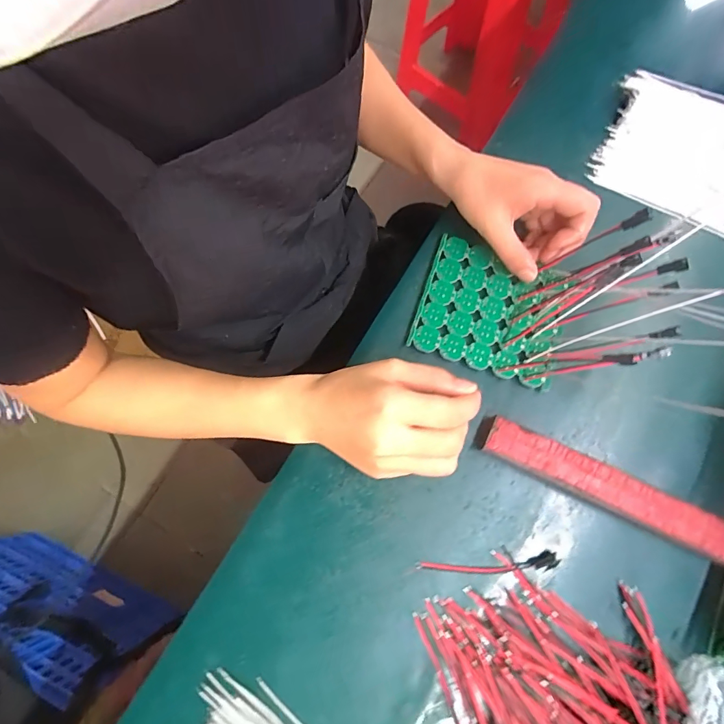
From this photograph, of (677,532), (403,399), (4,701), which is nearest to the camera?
(403,399)

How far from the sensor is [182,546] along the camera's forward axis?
3.123 feet

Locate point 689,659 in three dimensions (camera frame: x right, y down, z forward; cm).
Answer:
(21.8, 19.7, 25.9)

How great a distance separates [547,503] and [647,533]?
0.074 meters

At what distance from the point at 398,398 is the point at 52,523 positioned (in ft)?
3.606

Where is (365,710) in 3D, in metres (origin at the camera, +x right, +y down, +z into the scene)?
(0.003, 0.234, 0.268)

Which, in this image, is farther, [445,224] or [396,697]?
[445,224]

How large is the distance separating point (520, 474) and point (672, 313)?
155mm

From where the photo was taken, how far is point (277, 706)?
0.269 metres

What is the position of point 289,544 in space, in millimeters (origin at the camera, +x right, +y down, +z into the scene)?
(-53, 135, 299)

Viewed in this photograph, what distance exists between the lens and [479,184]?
1.077 feet

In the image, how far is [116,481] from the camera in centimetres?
99.6

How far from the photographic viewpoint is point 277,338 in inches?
16.71

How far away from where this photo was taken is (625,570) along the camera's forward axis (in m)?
0.291

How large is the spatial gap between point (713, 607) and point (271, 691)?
316mm

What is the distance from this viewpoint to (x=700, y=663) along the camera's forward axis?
0.835 ft

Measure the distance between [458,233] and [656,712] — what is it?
371 mm

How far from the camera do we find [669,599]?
0.933 feet

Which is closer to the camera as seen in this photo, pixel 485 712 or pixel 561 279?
pixel 485 712

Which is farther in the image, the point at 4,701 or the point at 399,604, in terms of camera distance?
the point at 4,701

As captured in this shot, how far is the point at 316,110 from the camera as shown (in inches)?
10.16

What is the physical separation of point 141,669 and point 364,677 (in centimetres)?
46.5

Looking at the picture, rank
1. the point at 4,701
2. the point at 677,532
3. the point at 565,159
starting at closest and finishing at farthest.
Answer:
the point at 677,532
the point at 565,159
the point at 4,701
